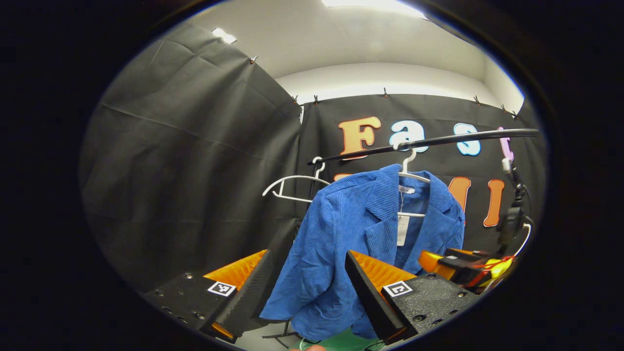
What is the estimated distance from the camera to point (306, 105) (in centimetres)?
119.9

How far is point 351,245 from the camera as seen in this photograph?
0.259 m

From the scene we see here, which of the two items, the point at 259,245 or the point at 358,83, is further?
the point at 358,83

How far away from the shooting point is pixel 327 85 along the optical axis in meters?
1.746

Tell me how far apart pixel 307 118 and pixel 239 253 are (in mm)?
1155

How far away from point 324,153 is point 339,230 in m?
0.817

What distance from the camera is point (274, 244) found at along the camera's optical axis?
87.4cm

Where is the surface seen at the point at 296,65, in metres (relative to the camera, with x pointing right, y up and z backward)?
(-0.220, 1.947, -1.772)

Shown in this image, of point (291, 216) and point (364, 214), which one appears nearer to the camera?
point (364, 214)

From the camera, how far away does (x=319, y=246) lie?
271mm

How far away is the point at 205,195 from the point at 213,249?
272mm

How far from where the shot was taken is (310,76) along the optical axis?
1.911m

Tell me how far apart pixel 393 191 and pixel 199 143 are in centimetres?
66.1

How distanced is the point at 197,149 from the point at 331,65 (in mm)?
2346

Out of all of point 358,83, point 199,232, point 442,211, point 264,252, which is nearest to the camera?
point 264,252

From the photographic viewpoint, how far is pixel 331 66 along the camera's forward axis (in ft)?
5.893

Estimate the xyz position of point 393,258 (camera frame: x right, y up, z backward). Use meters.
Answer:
(0.161, -0.177, -0.235)

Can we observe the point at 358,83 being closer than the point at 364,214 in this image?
No

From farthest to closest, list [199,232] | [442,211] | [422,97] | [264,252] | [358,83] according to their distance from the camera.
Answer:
[358,83], [422,97], [199,232], [442,211], [264,252]

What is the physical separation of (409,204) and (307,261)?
10.41 inches

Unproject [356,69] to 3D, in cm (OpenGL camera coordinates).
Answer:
(62.8, 172.0, -160.9)

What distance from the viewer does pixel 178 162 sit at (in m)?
0.413

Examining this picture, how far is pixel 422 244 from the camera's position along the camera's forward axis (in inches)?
8.88
